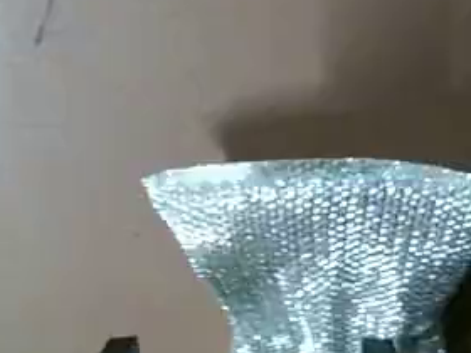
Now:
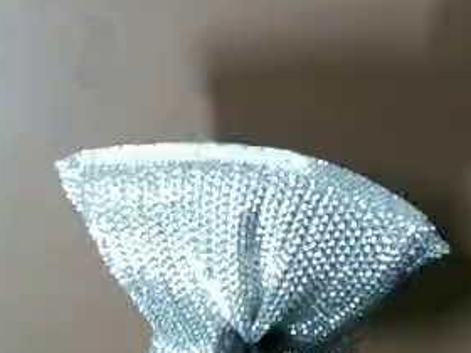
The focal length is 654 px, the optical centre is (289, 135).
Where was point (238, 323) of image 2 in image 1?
moved
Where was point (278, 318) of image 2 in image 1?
moved
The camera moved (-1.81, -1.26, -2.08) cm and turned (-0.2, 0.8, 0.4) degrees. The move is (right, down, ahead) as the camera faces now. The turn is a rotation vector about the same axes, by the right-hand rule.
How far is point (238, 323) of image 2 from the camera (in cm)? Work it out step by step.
In image 1: it moved, so can't triangulate
Depth by eye ~ 14.5 cm
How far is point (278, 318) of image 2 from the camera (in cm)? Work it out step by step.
In image 1: it moved, so can't triangulate
Depth by eye ~ 14.6 cm
